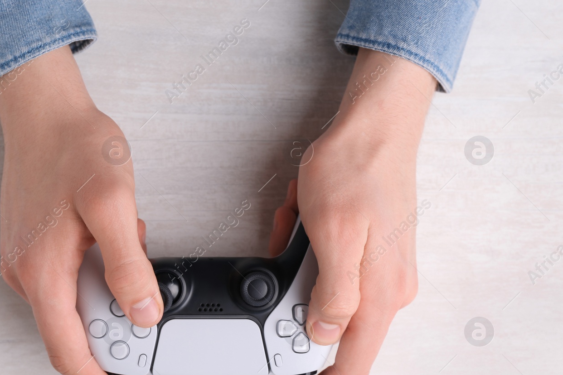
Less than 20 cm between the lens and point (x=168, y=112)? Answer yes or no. No.
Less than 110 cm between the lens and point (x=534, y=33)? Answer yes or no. Yes.
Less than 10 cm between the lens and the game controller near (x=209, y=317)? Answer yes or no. No.
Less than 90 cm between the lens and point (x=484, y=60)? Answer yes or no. Yes.
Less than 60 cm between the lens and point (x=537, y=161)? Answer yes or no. Yes.
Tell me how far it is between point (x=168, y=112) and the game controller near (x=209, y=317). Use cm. 15.4 cm or so.
